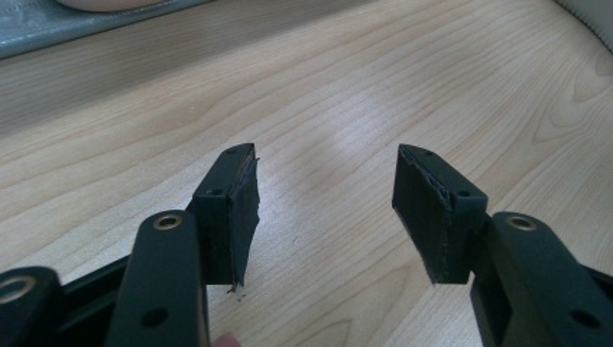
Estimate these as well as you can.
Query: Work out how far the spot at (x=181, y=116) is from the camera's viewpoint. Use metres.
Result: 0.162 metres from the camera.
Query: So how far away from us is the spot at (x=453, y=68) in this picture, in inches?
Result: It's roughly 9.0 inches from the lens.
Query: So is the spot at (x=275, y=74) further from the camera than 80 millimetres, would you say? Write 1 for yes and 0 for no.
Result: 1
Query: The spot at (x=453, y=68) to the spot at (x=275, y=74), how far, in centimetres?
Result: 13.4 centimetres or so.
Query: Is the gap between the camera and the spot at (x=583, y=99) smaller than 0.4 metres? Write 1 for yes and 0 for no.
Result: 1
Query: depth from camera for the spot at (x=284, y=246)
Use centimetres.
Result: Somewhere near 14.4 centimetres.
